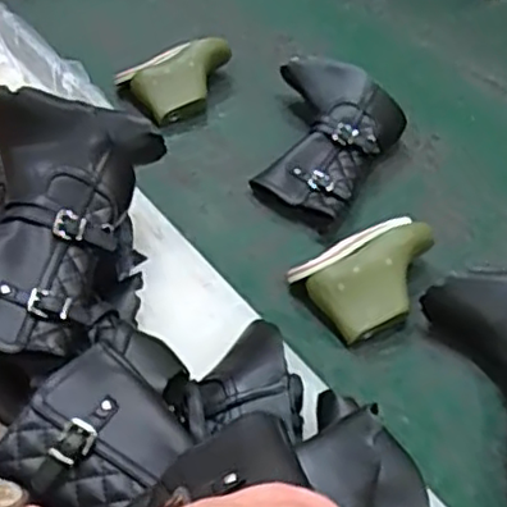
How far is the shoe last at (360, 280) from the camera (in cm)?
70.2
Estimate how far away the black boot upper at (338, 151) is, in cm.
82.2
